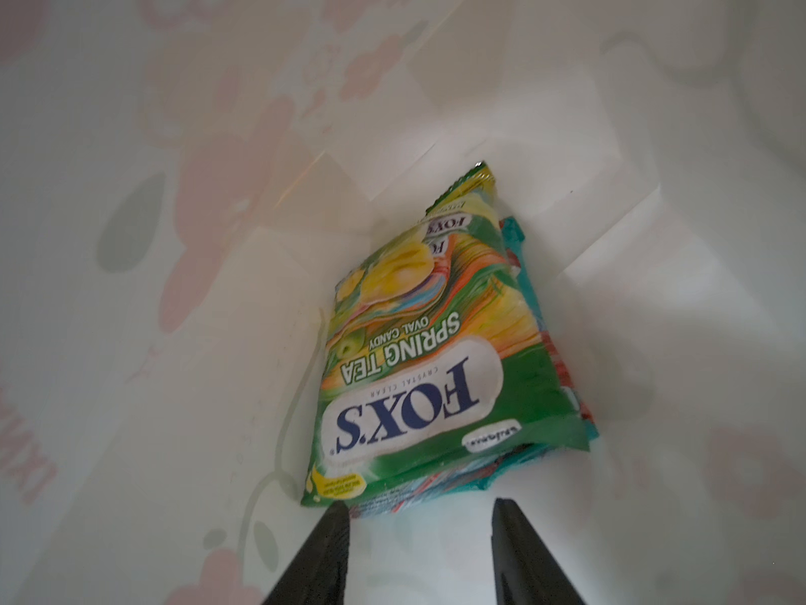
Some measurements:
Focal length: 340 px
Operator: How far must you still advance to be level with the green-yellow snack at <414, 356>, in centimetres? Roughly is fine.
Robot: 9
